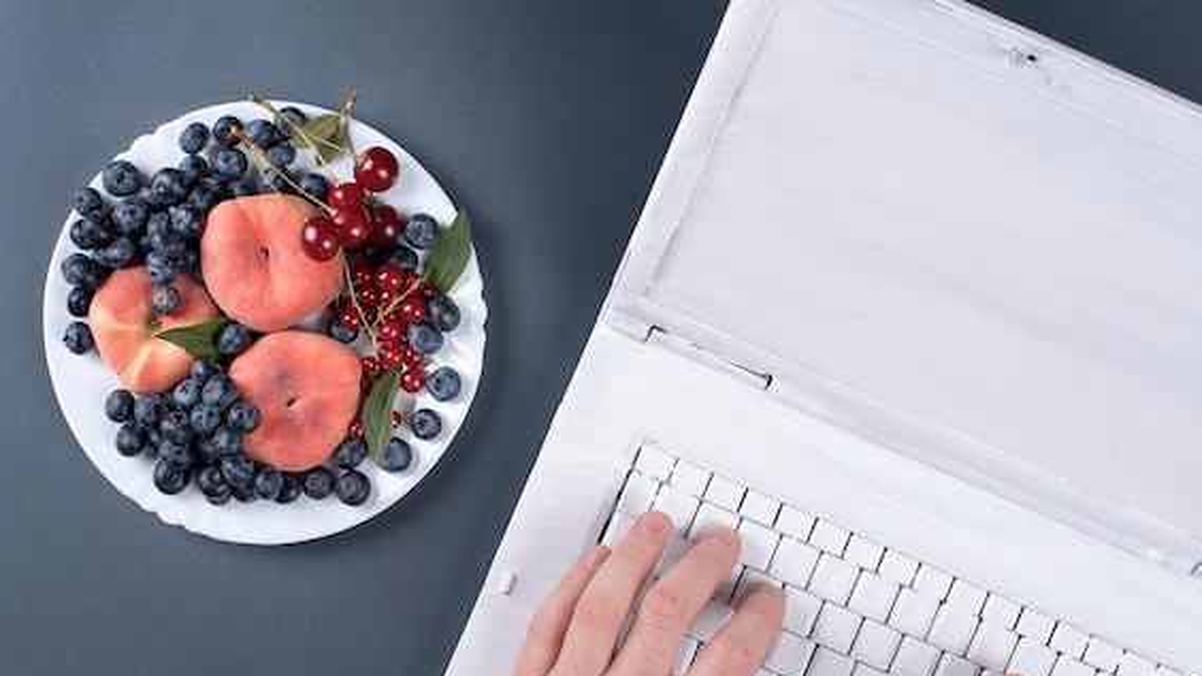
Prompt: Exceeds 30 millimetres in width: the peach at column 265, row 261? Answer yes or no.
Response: Yes

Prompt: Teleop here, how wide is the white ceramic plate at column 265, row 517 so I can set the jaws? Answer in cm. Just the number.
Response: 20.4

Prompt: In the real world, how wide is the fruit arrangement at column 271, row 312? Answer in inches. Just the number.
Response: 8.1

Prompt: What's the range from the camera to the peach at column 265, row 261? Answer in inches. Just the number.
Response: 29.7

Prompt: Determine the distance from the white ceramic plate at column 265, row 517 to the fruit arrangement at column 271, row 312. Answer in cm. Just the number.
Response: 9.8

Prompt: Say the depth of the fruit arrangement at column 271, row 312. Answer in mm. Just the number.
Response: 754

